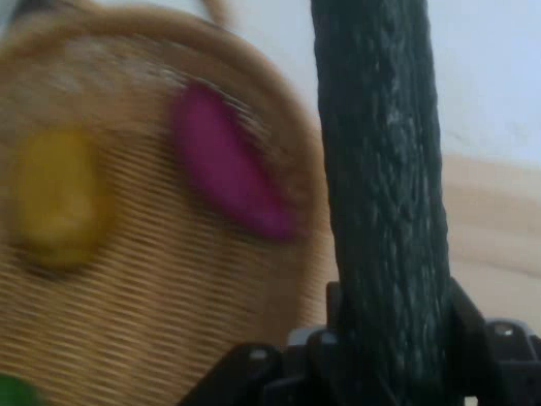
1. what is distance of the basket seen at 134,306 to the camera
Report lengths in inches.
about 14.9 inches
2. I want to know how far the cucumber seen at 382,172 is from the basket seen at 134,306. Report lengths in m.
about 0.272 meters
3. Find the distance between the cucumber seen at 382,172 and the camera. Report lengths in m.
about 0.139 meters
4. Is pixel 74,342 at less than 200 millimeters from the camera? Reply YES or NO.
NO
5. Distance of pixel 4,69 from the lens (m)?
about 0.402 meters
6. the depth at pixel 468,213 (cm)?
about 38.0 centimeters
